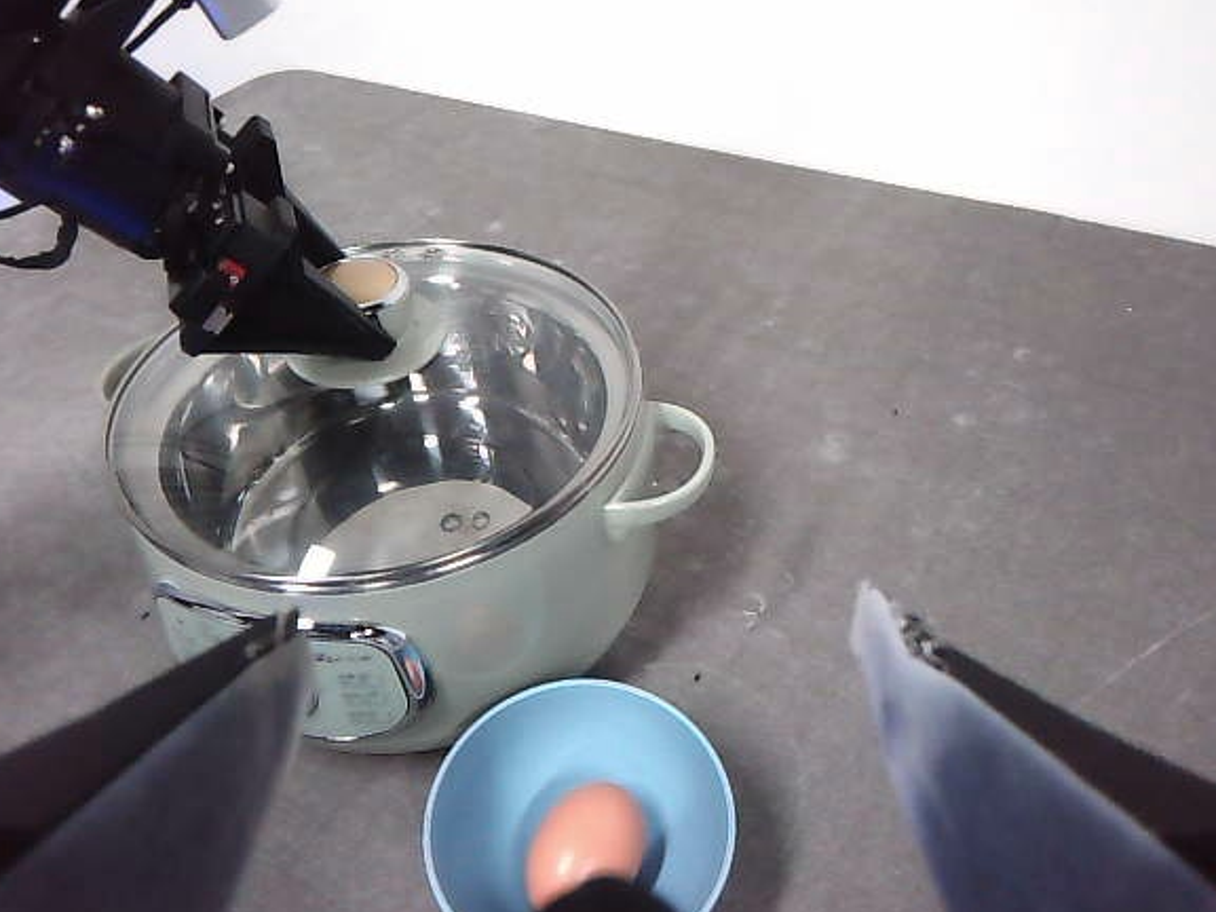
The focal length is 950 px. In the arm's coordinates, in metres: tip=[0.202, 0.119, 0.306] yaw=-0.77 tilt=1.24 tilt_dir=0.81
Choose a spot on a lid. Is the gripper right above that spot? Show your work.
Lid: at (387, 454)
Going straight down, the gripper lands: below the image
Gap right in the image ≈ -0.113 m
Gap up in the image ≈ 0.311 m
Image right, in the arm's axes = (cos(yaw), sin(yaw)) = (cos(-0.77), sin(-0.77)) = (0.718, -0.696)
Image up, in the arm's axes = (-sin(yaw), cos(yaw)) = (0.696, 0.718)
Move = gap right × image right + gap up × image up = -0.113 × (0.718, -0.696) + 0.311 × (0.696, 0.718) = (0.135, 0.302) m
New position = tip + move = (0.202, 0.119) + (0.135, 0.302) = (0.337, 0.421) m
Length of the move = √(0.135² + 0.302²) = 0.331 m
Lined up (within 0.02 m)? 0.331 ≥ 0.02, so no
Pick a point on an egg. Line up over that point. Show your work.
Egg: at (585, 843)
Going straight down, the gripper lands: below the image
Gap right in the image ≈ -0.003 m
Gap up in the image ≈ 0.100 m
Image right, in the arm's axes = (cos(yaw), sin(yaw)) = (cos(-0.77), sin(-0.77)) = (0.718, -0.696)
Image up, in the arm's axes = (-sin(yaw), cos(yaw)) = (0.696, 0.718)
Move = gap right × image right + gap up × image up = -0.003 × (0.718, -0.696) + 0.100 × (0.696, 0.718) = (0.067, 0.074) m
New position = tip + move = (0.202, 0.119) + (0.067, 0.074) = (0.269, 0.193) m
Length of the move = √(0.067² + 0.074²) = 0.100 m
Lined up before the move (within 0.02 m)? 0.100 ≥ 0.02, so no
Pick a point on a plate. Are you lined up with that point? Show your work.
Plate: at (459, 792)
Going straight down, the gripper lands: below the image
Gap right in the image ≈ -0.055 m
Gap up in the image ≈ 0.118 m
Image right, in the arm's axes = (cos(yaw), sin(yaw)) = (cos(-0.77), sin(-0.77)) = (0.718, -0.696)
Image up, in the arm's axes = (-sin(yaw), cos(yaw)) = (0.696, 0.718)
Move = gap right × image right + gap up × image up = -0.055 × (0.718, -0.696) + 0.118 × (0.696, 0.718) = (0.043, 0.123) m
New position = tip + move = (0.202, 0.119) + (0.043, 0.123) = (0.245, 0.242) m
Length of the move = √(0.043² + 0.123²) = 0.130 m
Lined up (within 0.02 m)? 0.130 ≥ 0.02, so no
